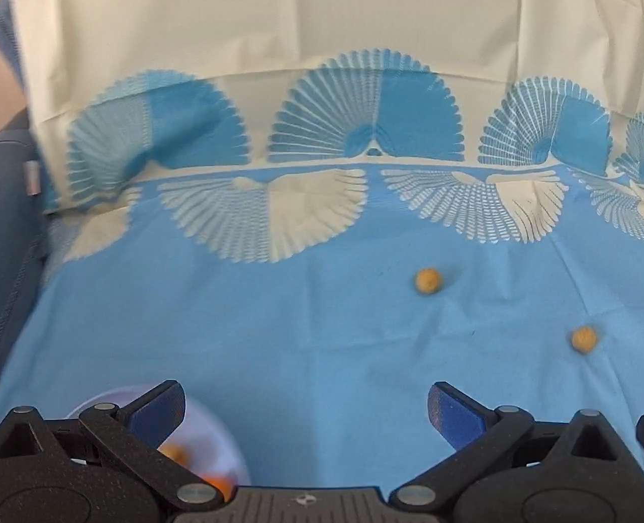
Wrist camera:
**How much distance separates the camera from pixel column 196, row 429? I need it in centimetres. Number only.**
26.0

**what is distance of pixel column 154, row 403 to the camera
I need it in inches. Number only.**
4.1

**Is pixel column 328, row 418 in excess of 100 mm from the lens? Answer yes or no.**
yes

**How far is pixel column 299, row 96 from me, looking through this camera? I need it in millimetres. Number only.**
436

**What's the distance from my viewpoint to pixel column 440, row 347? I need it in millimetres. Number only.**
321

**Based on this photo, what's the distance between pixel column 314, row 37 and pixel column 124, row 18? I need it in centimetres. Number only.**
23.7

